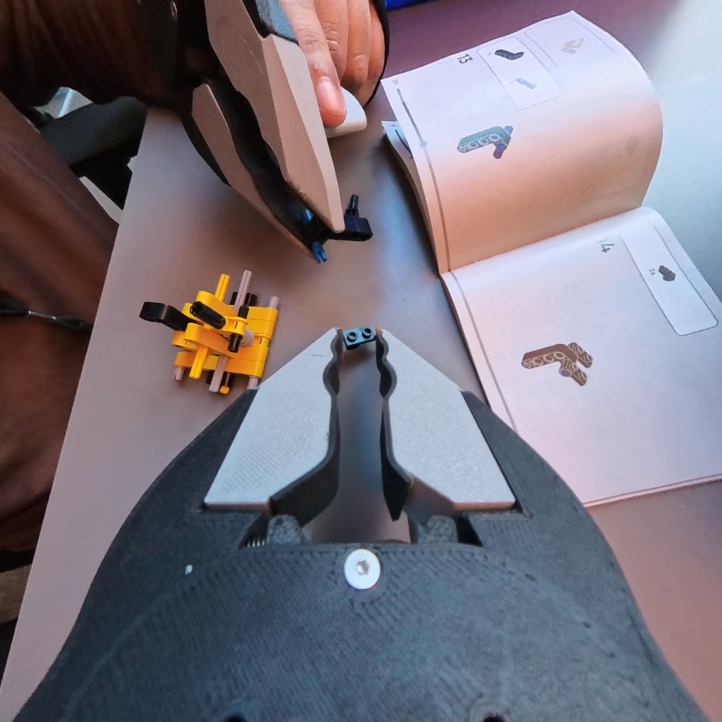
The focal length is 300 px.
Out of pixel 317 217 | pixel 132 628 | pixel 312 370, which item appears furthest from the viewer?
pixel 317 217

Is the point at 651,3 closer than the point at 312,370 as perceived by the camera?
No

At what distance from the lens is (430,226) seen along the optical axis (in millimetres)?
150

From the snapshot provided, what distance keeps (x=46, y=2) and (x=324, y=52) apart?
0.278 meters

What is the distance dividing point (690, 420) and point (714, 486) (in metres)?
0.025

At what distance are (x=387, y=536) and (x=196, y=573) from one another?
103 millimetres

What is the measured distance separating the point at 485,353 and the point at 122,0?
342 mm

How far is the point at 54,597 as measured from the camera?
16.0 centimetres

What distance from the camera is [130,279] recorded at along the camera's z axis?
214 mm

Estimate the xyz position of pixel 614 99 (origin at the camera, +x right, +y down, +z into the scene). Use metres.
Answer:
(0.108, -0.111, 0.129)

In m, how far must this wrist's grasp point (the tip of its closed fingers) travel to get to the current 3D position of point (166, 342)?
0.129

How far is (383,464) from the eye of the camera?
8.2 centimetres

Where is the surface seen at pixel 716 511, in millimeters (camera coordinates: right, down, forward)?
(132, 56, 112)

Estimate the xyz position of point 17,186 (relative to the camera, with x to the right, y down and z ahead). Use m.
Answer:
(-0.247, -0.125, 0.218)

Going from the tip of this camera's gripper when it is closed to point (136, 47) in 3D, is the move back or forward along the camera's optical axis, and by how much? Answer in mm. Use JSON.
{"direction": "forward", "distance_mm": 76}

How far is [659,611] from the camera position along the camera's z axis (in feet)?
0.355

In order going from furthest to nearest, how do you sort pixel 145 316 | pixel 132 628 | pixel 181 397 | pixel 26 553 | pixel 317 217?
1. pixel 26 553
2. pixel 181 397
3. pixel 145 316
4. pixel 317 217
5. pixel 132 628

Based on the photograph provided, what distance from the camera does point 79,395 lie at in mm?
194

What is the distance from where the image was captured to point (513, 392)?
0.452ft

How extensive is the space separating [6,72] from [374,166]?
32.0 cm

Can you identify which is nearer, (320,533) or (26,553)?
(320,533)

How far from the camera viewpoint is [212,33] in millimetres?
119

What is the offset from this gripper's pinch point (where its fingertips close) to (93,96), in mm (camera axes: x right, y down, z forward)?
(-245, -228, 125)

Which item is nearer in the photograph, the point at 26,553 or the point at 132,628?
the point at 132,628

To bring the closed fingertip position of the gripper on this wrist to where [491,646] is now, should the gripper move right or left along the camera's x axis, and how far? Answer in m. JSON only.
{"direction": "right", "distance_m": 0.019}

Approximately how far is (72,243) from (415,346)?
0.963 feet

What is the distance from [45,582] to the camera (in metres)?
0.163
